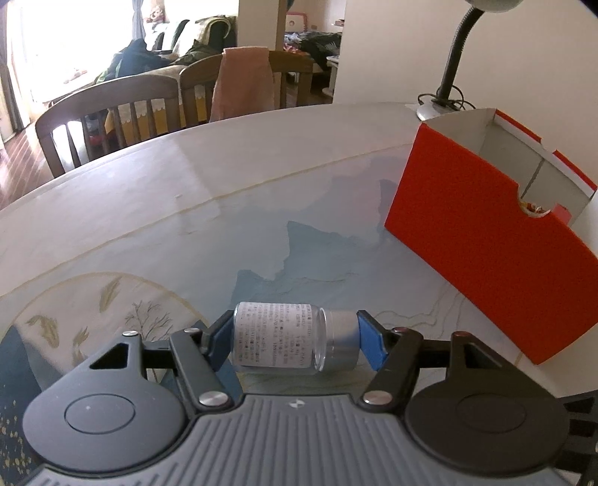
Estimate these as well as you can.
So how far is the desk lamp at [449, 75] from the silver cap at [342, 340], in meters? Approximately 0.579 meters.
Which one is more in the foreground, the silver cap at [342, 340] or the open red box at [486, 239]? The silver cap.
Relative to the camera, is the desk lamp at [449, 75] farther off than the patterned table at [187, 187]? Yes.
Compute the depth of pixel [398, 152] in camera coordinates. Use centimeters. Approximately 36.6 centimeters.
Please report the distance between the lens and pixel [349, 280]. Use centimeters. Approximately 21.3 centimeters.
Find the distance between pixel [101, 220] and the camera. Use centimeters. Approximately 23.3 centimeters.
